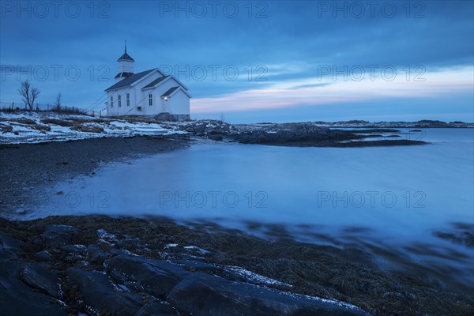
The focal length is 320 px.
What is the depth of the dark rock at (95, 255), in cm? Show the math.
Opposite edges: (96, 245), (96, 264)
Physical span ≈ 18.0 cm
Apparent span = 264 - 245 = 19 px
Distance from the camera = focal length * physical span / apparent span = 320 * 18.0 / 19 = 303.2 cm
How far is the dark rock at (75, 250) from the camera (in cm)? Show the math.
Opposite edges: (62, 247), (86, 251)
Physical span ≈ 25.7 cm
Apparent span = sqrt((86 - 62)^2 + (251 - 247)^2) = 24 px
Distance from the camera = focal length * physical span / apparent span = 320 * 25.7 / 24 = 342.7 cm
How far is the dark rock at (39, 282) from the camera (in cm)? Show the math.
Opposite edges: (20, 271), (62, 291)
Physical span ≈ 37.1 cm
Apparent span = sqrt((62 - 20)^2 + (291 - 271)^2) = 47 px
Distance from the camera = focal length * physical span / apparent span = 320 * 37.1 / 47 = 252.6 cm
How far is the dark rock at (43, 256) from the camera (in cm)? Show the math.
Opposite edges: (35, 256), (52, 256)
Physical span ≈ 15.7 cm
Apparent span = 52 - 35 = 17 px
Distance from the camera = focal length * physical span / apparent span = 320 * 15.7 / 17 = 295.5 cm
